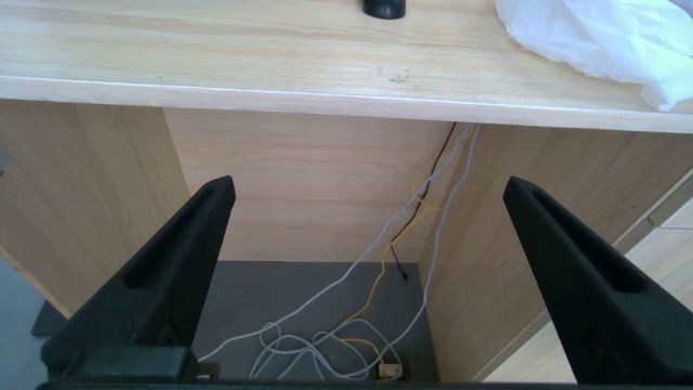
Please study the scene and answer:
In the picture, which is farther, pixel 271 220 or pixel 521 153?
pixel 271 220

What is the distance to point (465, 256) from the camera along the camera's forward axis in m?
0.946

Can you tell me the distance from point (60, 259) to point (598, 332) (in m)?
0.640

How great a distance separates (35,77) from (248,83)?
0.443 ft

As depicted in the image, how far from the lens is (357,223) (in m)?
1.172

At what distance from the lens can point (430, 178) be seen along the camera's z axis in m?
1.024

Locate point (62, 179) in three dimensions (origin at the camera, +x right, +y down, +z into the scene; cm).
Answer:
(-41.8, -3.1, 53.0)

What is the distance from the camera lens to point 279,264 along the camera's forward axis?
1.295m

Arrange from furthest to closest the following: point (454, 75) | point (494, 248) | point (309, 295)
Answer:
point (309, 295) > point (494, 248) > point (454, 75)

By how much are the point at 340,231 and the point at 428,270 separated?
32.0cm

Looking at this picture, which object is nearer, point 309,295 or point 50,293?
point 50,293

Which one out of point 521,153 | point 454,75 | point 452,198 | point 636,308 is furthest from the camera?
point 452,198

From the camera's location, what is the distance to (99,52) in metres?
0.274

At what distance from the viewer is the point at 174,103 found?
0.247 metres

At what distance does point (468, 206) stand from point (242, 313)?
78.2 centimetres

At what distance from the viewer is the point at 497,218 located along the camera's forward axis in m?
0.791

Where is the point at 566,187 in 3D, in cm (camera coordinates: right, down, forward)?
(36.1, -2.0, 58.6)

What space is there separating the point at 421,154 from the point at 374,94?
2.374 feet

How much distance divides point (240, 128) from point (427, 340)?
86.1 centimetres

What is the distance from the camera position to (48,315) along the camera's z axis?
1.080m

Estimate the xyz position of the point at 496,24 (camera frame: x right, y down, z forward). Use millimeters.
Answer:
(181, -211, 430)

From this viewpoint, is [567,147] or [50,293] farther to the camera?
[567,147]

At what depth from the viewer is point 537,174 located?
660 millimetres
